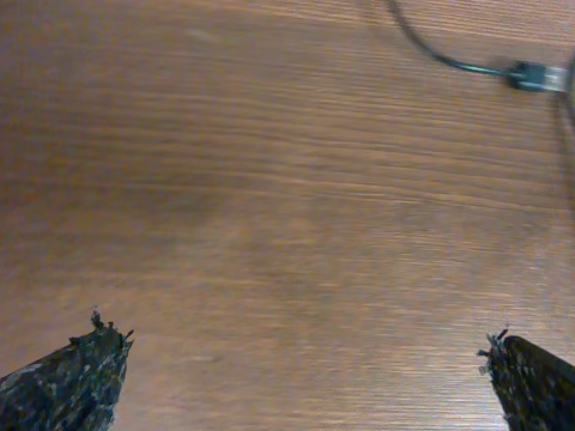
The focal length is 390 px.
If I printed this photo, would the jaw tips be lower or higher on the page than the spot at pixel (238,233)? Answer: lower
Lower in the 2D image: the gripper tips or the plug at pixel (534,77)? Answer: the gripper tips
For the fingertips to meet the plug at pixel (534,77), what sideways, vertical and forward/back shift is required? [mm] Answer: right by 123 / up by 47 / forward by 161
